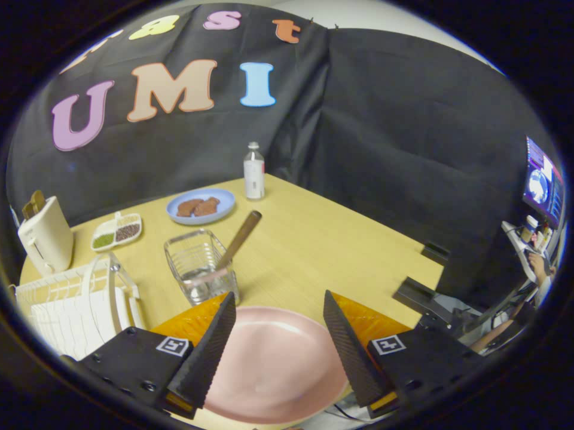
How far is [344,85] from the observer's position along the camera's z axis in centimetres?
81.0

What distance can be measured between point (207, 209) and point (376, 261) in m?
0.448

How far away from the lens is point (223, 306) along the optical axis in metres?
0.110

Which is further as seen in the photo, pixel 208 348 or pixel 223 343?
pixel 223 343

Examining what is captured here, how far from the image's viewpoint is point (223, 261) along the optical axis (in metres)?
0.211

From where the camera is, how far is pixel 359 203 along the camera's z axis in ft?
3.319

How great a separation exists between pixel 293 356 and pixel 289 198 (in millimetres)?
531

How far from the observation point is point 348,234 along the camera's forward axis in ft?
1.506

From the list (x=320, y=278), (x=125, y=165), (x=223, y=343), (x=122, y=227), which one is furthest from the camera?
(x=125, y=165)

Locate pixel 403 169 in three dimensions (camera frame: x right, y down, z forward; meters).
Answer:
(0.551, -0.250, 0.784)

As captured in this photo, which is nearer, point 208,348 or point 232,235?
point 208,348

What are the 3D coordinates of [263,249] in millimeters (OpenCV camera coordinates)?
(-49, 81, 395)

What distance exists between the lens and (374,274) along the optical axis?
0.327m

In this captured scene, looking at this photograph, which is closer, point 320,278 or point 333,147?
point 320,278

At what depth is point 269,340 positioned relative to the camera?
0.651 ft

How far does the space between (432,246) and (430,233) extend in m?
0.524

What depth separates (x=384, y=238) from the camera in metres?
0.443

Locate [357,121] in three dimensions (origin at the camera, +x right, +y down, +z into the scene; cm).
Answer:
(36.3, -55.8, 85.7)

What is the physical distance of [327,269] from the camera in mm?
345

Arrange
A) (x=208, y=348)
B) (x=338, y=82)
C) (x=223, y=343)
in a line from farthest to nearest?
(x=338, y=82) > (x=223, y=343) > (x=208, y=348)

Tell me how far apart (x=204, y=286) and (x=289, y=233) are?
279mm

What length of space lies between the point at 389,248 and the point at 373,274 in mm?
113

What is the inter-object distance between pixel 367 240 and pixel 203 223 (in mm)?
405
